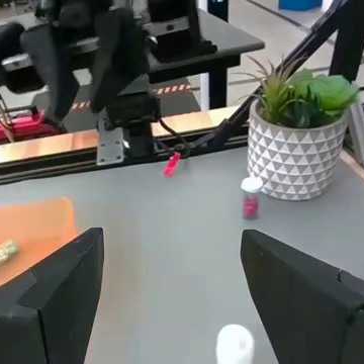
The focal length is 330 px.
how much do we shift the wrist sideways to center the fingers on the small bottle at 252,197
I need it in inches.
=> 5.5 inches right
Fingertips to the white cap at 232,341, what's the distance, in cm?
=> About 22.5 centimeters
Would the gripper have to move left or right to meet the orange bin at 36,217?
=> Left
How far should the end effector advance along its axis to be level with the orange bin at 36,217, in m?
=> About 0.339 meters
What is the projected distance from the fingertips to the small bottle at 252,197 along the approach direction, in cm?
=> About 32.6 centimeters
